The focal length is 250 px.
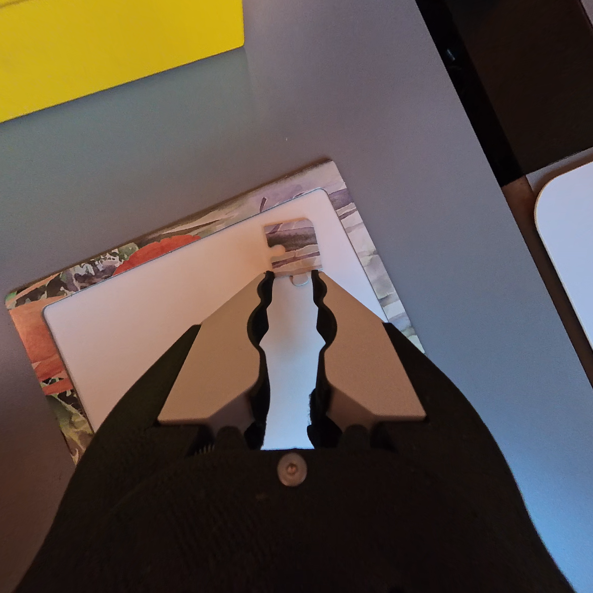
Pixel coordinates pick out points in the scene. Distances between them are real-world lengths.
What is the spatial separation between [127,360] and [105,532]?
0.128 meters

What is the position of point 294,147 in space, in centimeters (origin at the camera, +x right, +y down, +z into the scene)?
(-0.2, -9.8, 16.3)

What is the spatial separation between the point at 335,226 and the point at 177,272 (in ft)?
0.341

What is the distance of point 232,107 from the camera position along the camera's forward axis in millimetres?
161

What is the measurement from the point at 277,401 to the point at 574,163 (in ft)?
0.851

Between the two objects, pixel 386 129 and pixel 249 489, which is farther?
pixel 386 129

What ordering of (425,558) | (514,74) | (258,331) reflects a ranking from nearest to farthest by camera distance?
(425,558)
(258,331)
(514,74)

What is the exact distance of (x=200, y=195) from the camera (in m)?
0.158

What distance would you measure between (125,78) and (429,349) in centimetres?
25.5

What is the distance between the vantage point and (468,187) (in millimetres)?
168

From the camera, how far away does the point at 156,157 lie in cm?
15.7

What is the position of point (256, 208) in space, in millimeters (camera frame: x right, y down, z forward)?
(-26, -56, 159)

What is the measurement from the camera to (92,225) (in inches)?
6.02

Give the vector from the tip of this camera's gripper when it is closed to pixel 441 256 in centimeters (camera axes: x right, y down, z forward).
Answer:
(9.7, -1.3, 1.1)

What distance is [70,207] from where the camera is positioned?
0.500 ft

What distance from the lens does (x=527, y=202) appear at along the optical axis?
17.4cm

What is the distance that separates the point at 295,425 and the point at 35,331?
0.165 meters

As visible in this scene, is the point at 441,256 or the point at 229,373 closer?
the point at 229,373

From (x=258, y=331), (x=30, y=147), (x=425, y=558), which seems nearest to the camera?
(x=425, y=558)

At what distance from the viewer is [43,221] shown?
0.151m

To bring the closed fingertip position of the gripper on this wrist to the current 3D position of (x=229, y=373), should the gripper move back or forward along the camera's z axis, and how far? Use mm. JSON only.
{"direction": "back", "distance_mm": 78}

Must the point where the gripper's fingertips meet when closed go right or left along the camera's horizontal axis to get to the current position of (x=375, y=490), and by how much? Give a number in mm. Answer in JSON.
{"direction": "right", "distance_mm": 16}

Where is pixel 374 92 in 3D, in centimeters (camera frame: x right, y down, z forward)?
(5.3, -13.7, 16.7)

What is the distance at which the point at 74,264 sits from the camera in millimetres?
151

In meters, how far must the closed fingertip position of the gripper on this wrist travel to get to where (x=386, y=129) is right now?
0.117

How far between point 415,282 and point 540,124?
5.65 inches
